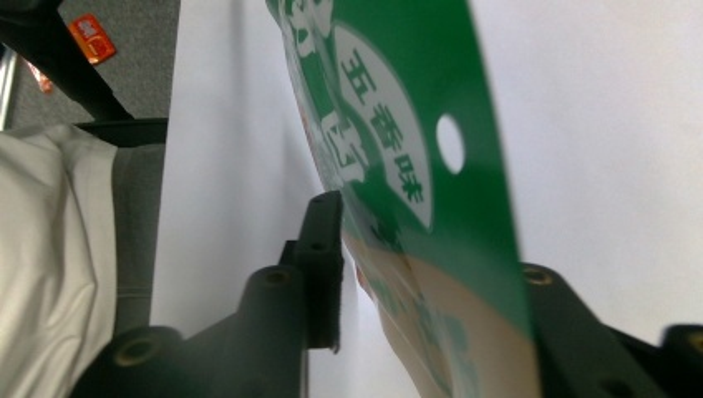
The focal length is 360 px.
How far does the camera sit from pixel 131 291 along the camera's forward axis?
38.2 centimetres

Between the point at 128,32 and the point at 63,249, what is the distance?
1124 mm

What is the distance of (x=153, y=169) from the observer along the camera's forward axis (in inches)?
16.66

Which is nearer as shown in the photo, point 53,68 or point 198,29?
point 198,29

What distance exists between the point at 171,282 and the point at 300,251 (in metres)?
0.241

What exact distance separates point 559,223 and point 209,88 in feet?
1.016

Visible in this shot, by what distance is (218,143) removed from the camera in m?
0.302

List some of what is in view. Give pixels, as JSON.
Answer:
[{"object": "pouch", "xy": [398, 166]}]

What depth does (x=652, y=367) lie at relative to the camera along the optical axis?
2.33 inches

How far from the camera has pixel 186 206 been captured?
0.951 ft

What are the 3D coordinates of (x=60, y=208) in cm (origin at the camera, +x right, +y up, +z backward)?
(-30.2, -1.0, -37.2)

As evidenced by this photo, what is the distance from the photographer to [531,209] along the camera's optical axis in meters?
0.280

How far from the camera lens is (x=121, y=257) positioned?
1.273 ft

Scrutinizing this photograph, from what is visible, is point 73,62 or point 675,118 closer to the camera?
point 675,118

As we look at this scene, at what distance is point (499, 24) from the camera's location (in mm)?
324

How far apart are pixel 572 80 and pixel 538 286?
0.307 meters

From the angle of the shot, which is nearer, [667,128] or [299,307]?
[299,307]

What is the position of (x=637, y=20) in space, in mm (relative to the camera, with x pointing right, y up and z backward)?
(256, 159, -320)
